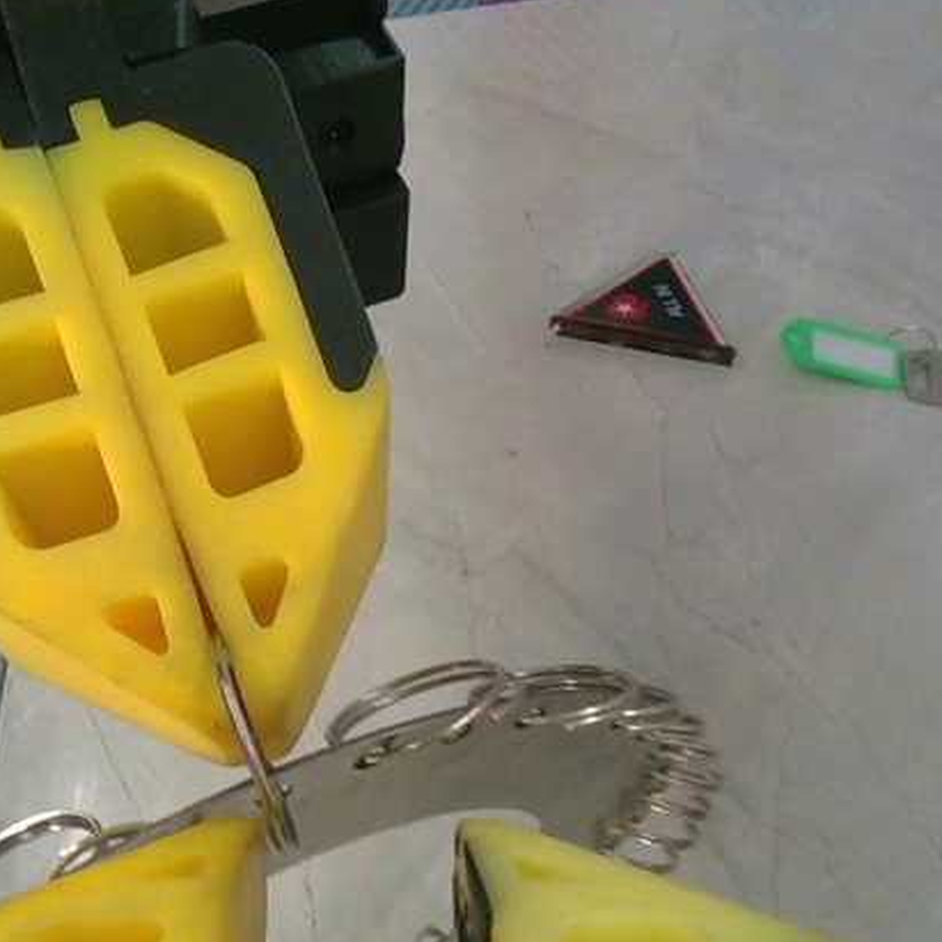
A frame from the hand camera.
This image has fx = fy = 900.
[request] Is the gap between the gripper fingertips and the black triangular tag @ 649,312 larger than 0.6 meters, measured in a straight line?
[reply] nope
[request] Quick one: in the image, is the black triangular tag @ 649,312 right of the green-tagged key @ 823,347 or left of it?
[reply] left
